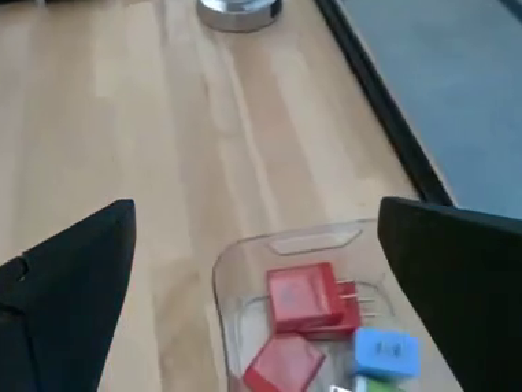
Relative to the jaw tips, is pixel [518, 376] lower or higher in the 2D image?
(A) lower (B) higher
(A)

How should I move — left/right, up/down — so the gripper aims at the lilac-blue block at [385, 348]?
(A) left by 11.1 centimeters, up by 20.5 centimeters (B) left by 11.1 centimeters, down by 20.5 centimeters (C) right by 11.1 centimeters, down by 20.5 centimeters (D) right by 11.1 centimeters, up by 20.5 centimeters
(C)

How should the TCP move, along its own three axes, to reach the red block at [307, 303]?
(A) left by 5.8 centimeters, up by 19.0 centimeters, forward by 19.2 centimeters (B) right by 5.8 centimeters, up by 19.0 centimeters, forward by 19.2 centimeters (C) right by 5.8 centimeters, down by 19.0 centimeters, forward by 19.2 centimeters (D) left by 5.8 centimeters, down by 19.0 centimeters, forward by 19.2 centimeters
(C)

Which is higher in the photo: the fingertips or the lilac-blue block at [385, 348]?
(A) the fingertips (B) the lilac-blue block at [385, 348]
(A)

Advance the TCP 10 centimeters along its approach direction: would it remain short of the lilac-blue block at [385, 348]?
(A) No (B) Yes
(B)

